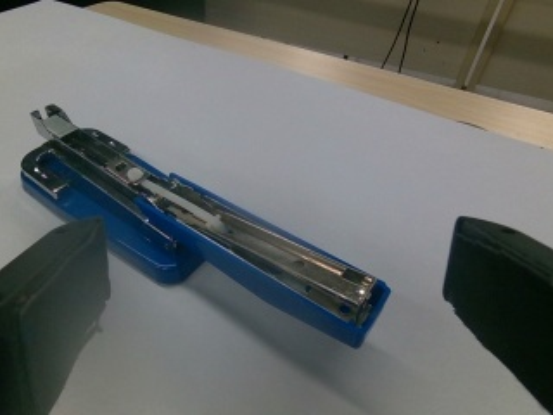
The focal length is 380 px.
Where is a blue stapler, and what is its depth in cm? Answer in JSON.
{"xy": [177, 229], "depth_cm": 16.0}
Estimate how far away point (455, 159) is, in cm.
24.2
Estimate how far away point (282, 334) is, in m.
0.157
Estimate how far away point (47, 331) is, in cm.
6.5
